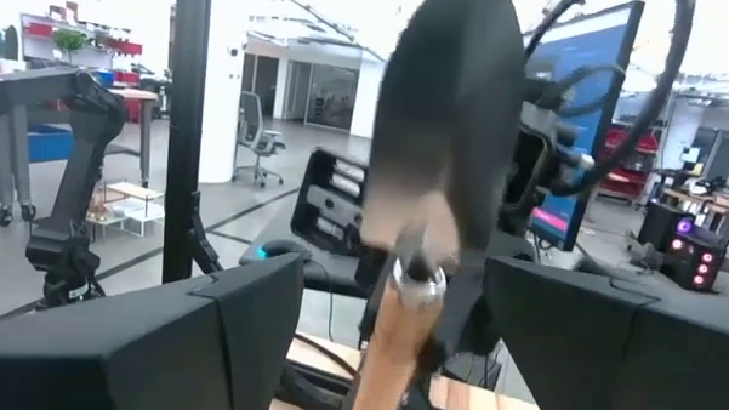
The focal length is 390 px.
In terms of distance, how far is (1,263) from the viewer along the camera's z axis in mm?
2260

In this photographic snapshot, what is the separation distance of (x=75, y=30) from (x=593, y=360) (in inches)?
188.07

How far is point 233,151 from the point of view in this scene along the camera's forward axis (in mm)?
4498

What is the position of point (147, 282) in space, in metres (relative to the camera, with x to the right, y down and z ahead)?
(-1.337, 0.474, 2.388)

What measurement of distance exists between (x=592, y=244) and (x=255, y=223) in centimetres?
393.3

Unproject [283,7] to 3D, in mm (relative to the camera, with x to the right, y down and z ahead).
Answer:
(-958, -2318, 4577)

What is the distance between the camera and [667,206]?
4.527m

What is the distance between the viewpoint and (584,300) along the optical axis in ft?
0.233

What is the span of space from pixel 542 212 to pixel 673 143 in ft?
16.620

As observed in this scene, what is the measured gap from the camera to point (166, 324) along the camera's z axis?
1.83 inches

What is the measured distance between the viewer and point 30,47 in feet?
11.448

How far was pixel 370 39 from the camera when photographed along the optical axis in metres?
4.766

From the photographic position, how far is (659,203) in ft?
15.176

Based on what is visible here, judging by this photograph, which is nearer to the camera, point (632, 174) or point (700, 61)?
point (700, 61)

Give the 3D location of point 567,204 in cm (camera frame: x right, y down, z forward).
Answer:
(38.0, -0.1, 74.3)

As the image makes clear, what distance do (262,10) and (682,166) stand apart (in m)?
5.213

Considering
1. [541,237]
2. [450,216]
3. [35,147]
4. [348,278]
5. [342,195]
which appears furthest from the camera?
[35,147]

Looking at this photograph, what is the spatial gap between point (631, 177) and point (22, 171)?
6.320 metres

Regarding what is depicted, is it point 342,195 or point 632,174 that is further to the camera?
point 632,174

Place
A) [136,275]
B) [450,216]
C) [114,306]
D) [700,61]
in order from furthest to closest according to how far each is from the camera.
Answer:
1. [700,61]
2. [136,275]
3. [450,216]
4. [114,306]

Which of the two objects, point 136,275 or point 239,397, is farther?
point 136,275

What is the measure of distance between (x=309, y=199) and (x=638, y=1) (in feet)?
2.242

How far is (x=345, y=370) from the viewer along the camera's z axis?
69.0cm
